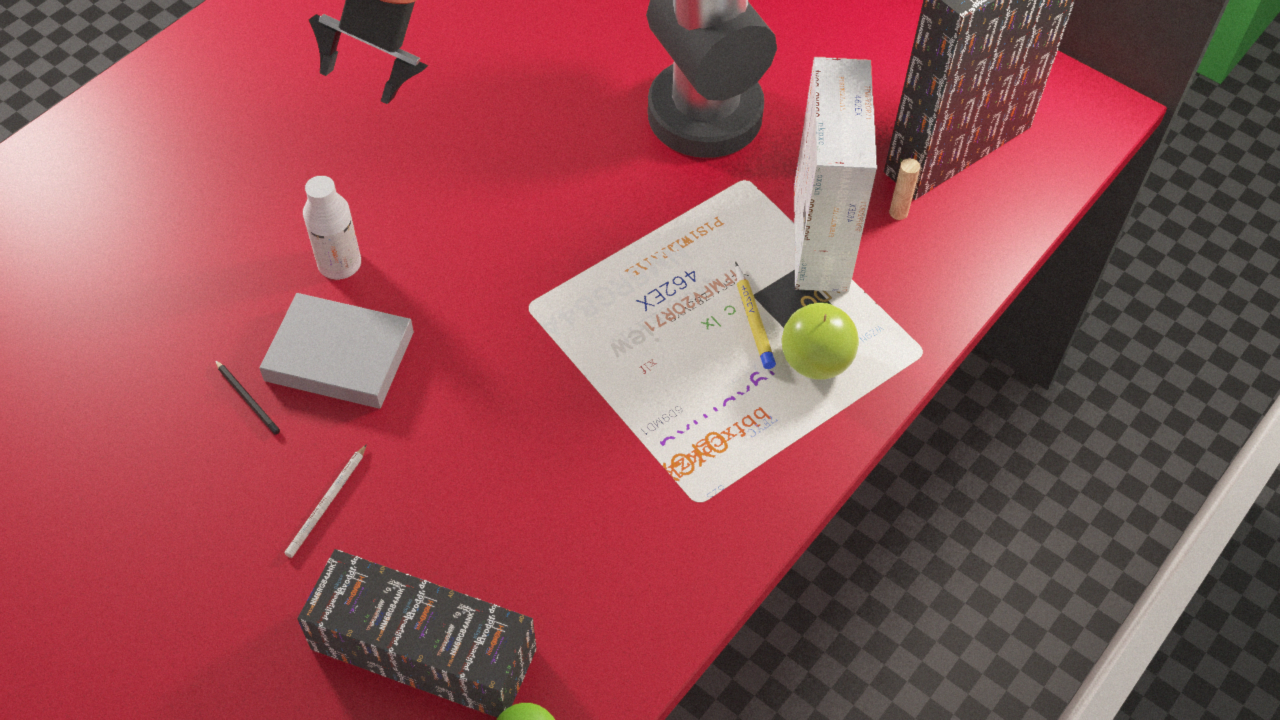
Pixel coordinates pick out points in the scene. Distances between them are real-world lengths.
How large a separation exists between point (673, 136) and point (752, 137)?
0.097 m

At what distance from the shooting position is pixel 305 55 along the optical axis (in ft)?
5.883

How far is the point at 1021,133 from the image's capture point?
5.691 ft

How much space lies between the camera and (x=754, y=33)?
1577 millimetres

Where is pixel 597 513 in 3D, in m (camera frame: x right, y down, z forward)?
(-0.042, 0.153, 1.443)

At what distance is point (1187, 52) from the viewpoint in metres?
1.691

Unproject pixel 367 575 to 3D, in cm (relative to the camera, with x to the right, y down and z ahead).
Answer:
(-24.9, 19.7, 132.3)

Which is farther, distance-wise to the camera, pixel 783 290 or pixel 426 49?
pixel 426 49

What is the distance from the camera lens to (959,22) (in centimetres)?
145.0

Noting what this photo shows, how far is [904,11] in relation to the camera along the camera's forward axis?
6.073 feet

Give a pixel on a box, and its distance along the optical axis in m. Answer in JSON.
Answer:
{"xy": [418, 633], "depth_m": 1.292}

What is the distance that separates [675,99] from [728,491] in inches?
19.78

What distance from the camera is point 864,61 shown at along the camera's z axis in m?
1.512

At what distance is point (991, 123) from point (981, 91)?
0.084 m

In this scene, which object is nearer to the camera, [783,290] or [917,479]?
[783,290]

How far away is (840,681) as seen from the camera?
2.007m

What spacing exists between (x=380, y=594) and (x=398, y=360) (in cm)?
30.5

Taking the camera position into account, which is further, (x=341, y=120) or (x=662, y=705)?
(x=341, y=120)

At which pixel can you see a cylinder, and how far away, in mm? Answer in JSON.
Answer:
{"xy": [904, 189], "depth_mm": 1616}
